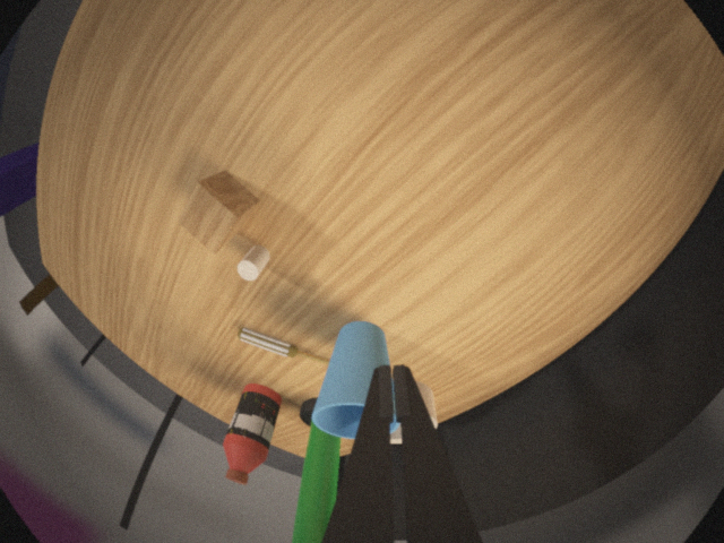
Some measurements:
For the screwdriver at pixel column 274, row 345 and the block at pixel column 217, row 210, which is farther from the camera? the screwdriver
What distance separates pixel column 238, row 51 from the camera? 0.136 m
Say how much deeper pixel column 609, row 361 sits than the cap at pixel column 253, row 263. 0.090 m
